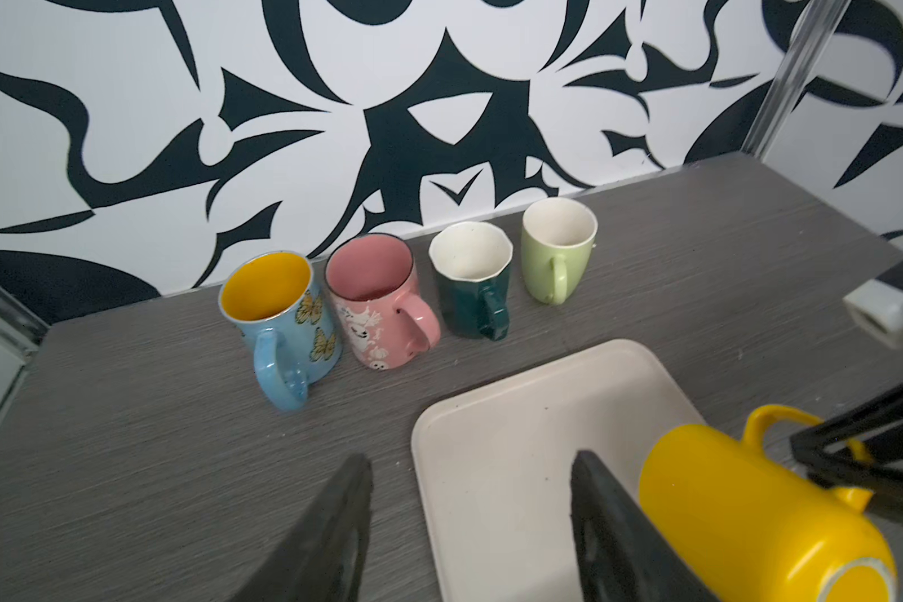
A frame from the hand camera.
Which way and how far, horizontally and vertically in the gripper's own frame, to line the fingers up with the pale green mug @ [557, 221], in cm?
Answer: right: 11, down: 8
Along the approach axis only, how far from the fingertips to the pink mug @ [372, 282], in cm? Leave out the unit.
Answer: 30
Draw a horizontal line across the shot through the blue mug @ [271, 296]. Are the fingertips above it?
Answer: no
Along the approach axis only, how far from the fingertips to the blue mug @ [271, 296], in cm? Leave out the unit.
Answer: 28
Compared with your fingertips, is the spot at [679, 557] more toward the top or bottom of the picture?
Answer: bottom
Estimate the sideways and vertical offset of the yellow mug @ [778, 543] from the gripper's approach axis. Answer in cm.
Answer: right: 15, down: 10
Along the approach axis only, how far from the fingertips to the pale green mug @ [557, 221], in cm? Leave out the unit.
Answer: 37
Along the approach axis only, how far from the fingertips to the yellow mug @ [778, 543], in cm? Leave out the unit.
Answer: 4
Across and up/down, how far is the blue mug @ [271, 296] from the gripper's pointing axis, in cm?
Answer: left: 20, down: 12
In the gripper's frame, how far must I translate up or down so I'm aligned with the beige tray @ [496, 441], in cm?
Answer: down: 22
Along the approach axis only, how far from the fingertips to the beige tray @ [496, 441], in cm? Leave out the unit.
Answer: 19
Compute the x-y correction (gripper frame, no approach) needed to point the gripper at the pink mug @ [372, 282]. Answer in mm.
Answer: left: 98, down: 116
